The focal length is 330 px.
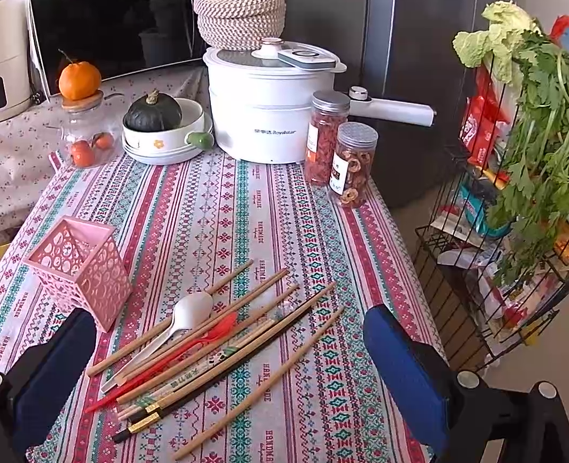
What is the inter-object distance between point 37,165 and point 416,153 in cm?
98.3

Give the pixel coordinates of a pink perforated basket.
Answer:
(82, 266)

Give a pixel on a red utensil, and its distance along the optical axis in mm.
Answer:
[209, 337], 323 mm

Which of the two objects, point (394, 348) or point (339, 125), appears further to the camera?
point (339, 125)

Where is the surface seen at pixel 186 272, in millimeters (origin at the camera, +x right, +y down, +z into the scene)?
(-119, 51, 391)

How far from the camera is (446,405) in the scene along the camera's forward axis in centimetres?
6.7

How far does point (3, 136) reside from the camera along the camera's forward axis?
515mm

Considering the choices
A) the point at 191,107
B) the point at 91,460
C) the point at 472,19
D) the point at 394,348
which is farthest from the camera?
the point at 472,19

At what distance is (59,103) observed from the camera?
579mm

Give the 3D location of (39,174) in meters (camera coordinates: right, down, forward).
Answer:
(-0.570, -0.133, 0.610)

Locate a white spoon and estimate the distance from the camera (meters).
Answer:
(190, 311), 0.333 meters

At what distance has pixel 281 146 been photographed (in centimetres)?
53.0

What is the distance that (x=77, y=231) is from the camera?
1.009ft

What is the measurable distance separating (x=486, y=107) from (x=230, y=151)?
0.44m

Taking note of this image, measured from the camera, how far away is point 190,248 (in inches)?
16.50

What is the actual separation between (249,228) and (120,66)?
47.7 cm

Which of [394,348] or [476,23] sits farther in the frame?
[476,23]

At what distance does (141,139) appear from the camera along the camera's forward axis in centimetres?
49.6

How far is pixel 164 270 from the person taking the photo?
1.273ft

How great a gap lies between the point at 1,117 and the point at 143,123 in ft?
1.29
